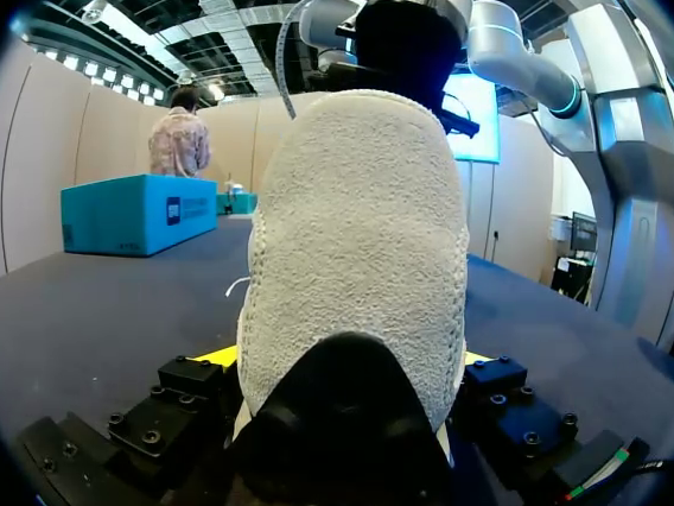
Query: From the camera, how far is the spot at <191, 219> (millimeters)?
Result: I'd say 513 millimeters.
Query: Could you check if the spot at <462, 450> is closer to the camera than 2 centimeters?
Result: no
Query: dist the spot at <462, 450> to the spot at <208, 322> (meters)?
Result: Around 0.19 meters, point to point.
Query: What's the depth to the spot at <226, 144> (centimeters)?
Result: I'd say 222 centimeters.
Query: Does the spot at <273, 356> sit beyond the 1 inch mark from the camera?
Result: yes
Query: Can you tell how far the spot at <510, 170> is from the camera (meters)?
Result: The depth is 1.96 meters.
